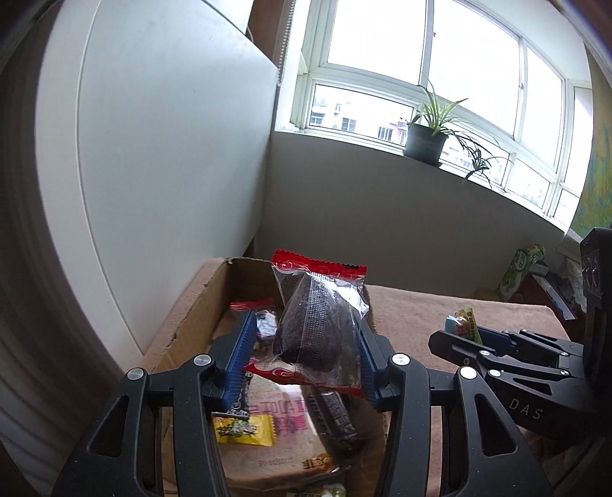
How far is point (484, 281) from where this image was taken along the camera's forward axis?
81.6 cm

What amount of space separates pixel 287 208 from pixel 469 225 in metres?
0.669

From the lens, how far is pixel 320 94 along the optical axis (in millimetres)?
1176

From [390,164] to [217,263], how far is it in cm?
57.1

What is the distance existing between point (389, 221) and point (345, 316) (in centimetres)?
70.5

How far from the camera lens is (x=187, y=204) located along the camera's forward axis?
0.932 feet

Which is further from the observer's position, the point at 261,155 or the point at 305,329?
the point at 261,155

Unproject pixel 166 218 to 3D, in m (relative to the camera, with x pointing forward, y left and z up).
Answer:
(0.237, 0.156, 0.041)

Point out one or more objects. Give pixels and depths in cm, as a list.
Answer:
- open brown cardboard box (198, 298): 20.7 cm
- potted green plant (428, 133): 58.1 cm
- pinkish-brown cloth-covered bench (413, 310): 32.3 cm
- dark ridged bar (339, 418): 14.2 cm
- small yellow sachet (244, 430): 11.5 cm

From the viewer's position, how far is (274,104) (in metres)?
0.585

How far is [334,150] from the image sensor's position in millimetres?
645

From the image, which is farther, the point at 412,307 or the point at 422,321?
the point at 412,307

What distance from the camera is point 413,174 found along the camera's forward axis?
0.650 m

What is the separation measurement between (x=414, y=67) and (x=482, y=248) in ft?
3.781

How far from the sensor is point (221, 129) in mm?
326

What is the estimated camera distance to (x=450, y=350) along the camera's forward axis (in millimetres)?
115

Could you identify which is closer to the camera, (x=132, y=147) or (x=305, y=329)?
(x=305, y=329)

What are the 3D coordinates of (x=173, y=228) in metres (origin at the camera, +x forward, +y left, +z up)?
(0.258, 0.158, 0.032)
